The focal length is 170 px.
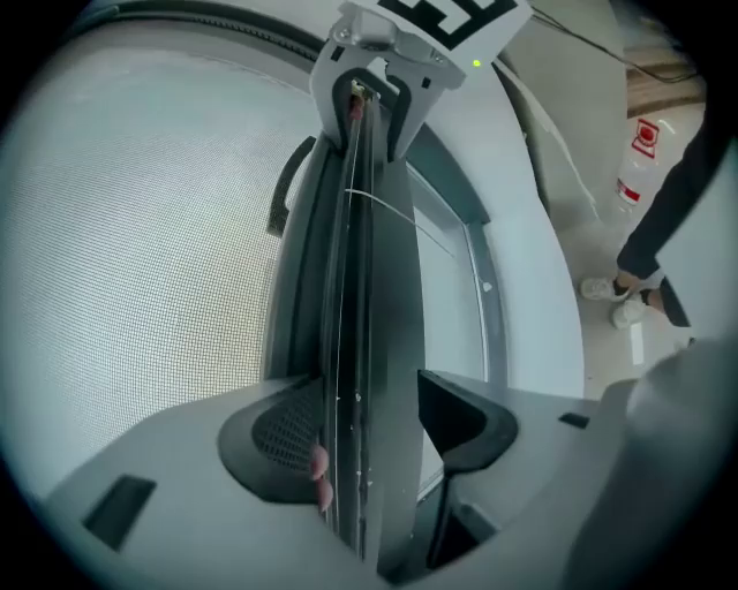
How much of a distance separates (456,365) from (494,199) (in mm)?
672

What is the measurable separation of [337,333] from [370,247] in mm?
64

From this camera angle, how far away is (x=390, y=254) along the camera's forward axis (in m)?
0.132

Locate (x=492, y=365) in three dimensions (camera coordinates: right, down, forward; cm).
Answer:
(45.3, 27.0, 53.3)

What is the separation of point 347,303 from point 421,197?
0.573 metres

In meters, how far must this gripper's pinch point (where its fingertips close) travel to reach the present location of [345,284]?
0.063

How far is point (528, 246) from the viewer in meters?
0.546

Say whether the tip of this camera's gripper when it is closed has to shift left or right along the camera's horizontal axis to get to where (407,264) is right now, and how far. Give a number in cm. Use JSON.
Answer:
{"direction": "right", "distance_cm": 2.4}

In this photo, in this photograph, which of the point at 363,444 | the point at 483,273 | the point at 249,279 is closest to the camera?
the point at 363,444

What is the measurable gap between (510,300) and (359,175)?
2.384 ft

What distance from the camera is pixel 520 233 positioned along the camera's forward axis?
575 mm

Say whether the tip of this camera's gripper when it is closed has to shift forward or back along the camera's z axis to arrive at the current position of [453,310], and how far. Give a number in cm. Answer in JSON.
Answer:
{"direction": "forward", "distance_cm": 39.2}

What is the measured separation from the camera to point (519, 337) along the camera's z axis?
518 mm

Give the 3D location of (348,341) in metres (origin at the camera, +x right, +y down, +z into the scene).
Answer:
(-0.012, 0.030, 0.103)

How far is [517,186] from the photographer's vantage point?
1.656ft

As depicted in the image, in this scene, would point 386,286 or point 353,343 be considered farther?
point 386,286

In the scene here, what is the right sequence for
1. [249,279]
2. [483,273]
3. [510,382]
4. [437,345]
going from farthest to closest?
1. [483,273]
2. [510,382]
3. [437,345]
4. [249,279]

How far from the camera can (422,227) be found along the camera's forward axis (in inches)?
20.07

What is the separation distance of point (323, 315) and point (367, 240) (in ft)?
0.200

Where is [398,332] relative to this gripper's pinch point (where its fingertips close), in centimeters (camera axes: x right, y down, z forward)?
(1.3, -2.4, 1.3)

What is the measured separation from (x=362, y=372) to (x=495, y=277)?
0.740 m

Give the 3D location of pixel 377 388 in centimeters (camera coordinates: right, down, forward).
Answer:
(0.5, 6.3, 10.4)

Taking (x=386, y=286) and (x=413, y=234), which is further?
(x=413, y=234)

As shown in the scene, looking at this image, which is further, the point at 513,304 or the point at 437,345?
the point at 513,304

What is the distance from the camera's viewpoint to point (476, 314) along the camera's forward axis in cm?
60.9

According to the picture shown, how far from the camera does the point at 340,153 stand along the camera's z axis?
0.129m

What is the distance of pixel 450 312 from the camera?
1.591ft
